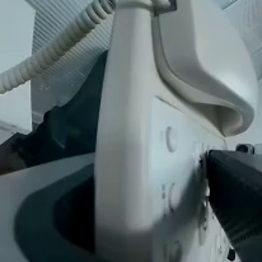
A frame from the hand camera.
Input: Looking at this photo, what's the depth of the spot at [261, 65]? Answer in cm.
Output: 216.2 cm
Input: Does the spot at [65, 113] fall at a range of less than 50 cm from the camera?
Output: nope
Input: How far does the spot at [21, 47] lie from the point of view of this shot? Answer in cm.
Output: 57.1 cm
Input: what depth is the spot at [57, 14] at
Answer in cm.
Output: 79.5 cm
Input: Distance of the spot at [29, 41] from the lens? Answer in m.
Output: 0.622 m
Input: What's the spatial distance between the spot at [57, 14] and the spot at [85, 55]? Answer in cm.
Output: 31.5 cm
